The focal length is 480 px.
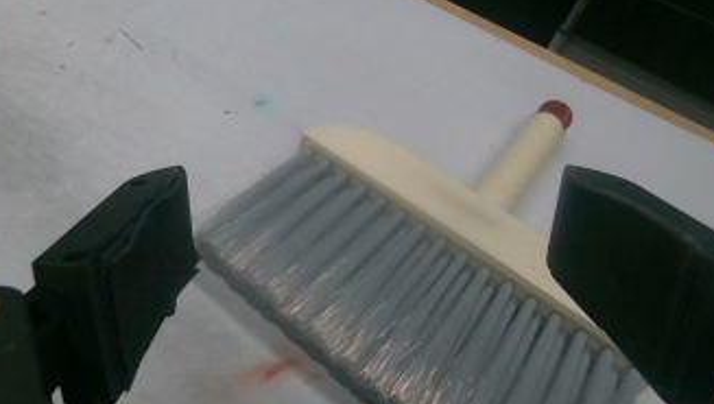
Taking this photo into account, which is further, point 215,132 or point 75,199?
point 215,132

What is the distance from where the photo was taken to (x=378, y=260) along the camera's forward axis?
17.6 cm

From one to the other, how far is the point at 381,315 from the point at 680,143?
0.33m

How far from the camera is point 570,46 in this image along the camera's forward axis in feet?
5.13

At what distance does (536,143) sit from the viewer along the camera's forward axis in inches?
10.56

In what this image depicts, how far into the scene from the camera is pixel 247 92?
0.26 m

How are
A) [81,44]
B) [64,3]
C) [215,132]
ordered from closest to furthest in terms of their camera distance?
[215,132]
[81,44]
[64,3]

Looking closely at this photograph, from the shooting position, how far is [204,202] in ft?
0.62

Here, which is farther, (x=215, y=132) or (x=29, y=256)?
(x=215, y=132)

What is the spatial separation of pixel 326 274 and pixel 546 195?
15.5 centimetres

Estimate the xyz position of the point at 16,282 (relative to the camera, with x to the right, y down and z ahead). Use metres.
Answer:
(-0.106, 0.025, 0.143)

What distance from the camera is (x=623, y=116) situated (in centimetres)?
37.7

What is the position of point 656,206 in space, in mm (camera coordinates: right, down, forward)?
(49, 1, 81)

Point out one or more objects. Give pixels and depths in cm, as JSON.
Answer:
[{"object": "red-tipped handle", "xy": [527, 151], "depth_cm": 26.3}]

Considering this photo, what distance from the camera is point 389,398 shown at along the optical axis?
0.14 meters

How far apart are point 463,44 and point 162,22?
9.41 inches

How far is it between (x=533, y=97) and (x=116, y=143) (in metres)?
0.29

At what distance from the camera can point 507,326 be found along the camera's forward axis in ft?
0.56
